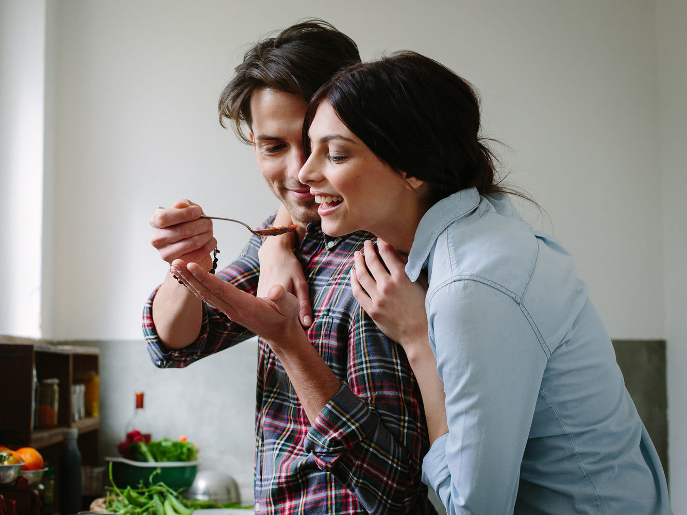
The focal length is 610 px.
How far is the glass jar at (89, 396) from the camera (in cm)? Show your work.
Edges: (86, 370), (87, 417)
Real span ≈ 23.0 cm
Span in pixels = sqrt((87 - 86)^2 + (417 - 370)^2) = 47 px
Depth = focal length * real span / span in pixels = 610 * 23.0 / 47 = 298.5 cm
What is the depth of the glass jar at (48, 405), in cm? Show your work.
Edges: (48, 378), (47, 427)
Real span ≈ 18.7 cm
Span in pixels = sqrt((48 - 47)^2 + (427 - 378)^2) = 49 px
Depth = focal length * real span / span in pixels = 610 * 18.7 / 49 = 232.8 cm
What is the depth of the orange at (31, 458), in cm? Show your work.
Edges: (14, 451), (42, 467)
Real span ≈ 9.7 cm
Span in pixels = sqrt((42 - 14)^2 + (467 - 451)^2) = 32 px
Depth = focal length * real span / span in pixels = 610 * 9.7 / 32 = 184.9 cm
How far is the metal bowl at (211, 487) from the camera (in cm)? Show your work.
Edges: (184, 493), (240, 502)
Real span ≈ 25.1 cm
Span in pixels = sqrt((240 - 184)^2 + (502 - 493)^2) = 57 px
Depth = focal length * real span / span in pixels = 610 * 25.1 / 57 = 268.6 cm
